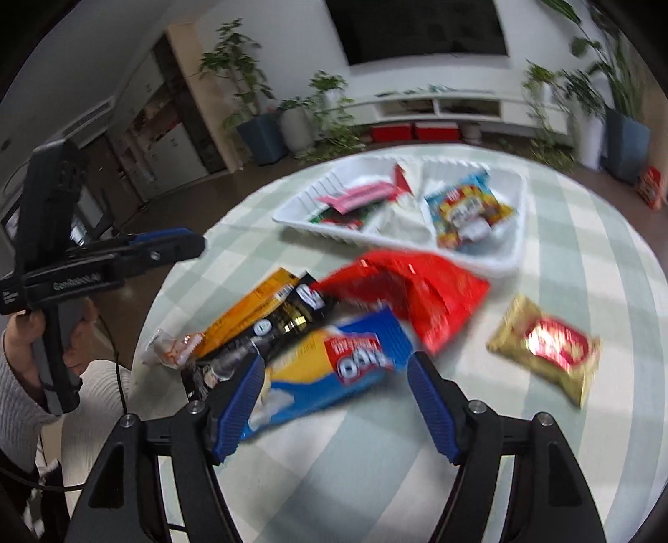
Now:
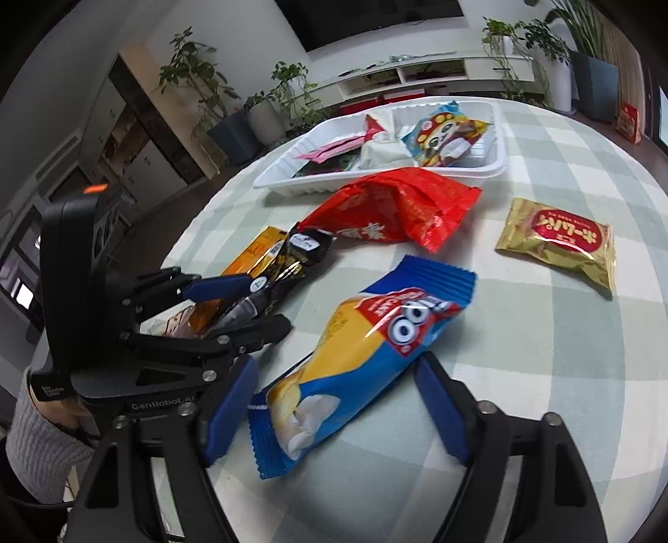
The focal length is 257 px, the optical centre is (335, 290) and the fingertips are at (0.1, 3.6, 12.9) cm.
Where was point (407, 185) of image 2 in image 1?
[422, 279]
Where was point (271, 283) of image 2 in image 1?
[275, 334]
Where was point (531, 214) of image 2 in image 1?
[528, 319]
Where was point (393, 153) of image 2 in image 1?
[415, 223]
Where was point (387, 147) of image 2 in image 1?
[409, 215]
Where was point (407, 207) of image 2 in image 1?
[417, 303]
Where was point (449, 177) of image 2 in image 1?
[463, 268]
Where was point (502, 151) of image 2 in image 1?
[519, 242]
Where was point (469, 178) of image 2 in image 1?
[481, 272]
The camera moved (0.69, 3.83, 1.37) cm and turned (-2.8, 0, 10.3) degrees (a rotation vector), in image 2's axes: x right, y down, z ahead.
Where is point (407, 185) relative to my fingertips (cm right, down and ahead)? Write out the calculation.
Same point in image 1: (422, 279)
Lens distortion: too large to triangulate
Depth ~ 13.8 cm
Right of the camera ~ 4.3 cm
Down from the camera ~ -6.2 cm
Offset = (right, down, depth) - fingertips = (4.3, -6.2, 13.8) - (0.1, 3.6, 12.9) = (4.2, -9.8, 0.9) cm
Would closing now pinch that exact spot? no
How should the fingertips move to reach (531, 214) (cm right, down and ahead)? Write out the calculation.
Same point in image 1: (528, 319)
Lens distortion: too large to triangulate
Depth ~ 12.5 cm
Right of the camera ~ 12.8 cm
Down from the camera ~ -4.9 cm
Offset = (right, down, depth) - fingertips = (12.8, -4.9, 12.5) - (0.1, 3.6, 12.9) = (12.7, -8.5, -0.4) cm
Would closing now pinch that exact spot? no
